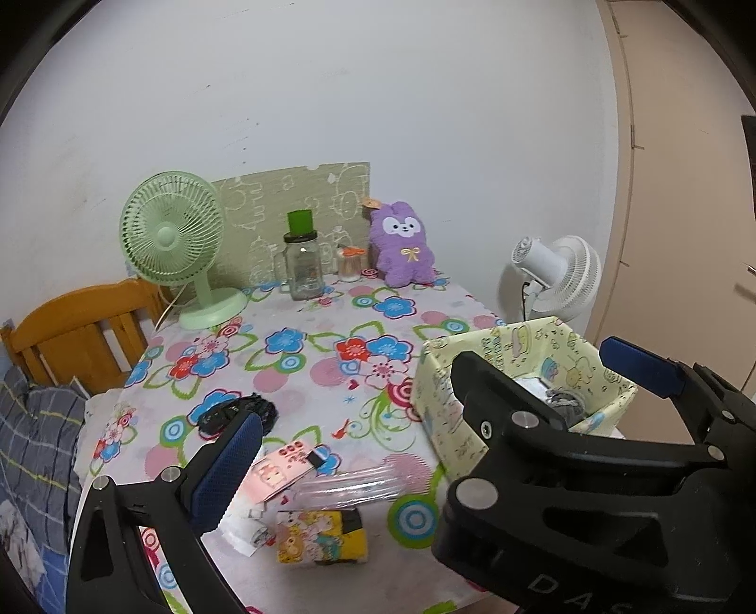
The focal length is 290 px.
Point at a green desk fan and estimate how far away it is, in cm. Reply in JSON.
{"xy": [172, 236], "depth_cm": 37.5}
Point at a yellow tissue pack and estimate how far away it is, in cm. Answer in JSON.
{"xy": [323, 535], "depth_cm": 18.7}
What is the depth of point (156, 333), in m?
0.502
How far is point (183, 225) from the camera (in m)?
0.378
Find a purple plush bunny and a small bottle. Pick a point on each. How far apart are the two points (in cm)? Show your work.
Purple plush bunny: pixel (401, 246), depth ~ 62.5 cm
Small bottle: pixel (349, 264), depth ~ 65.8 cm
Offset in the image plane ~ 12.2 cm
Depth offset = 65.8 - 62.5 = 3.3 cm
Total distance = sqrt(offset in the image plane**2 + depth offset**2) = sqrt(12.2**2 + 3.3**2) = 12.6 cm
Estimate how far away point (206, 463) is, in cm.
7.0
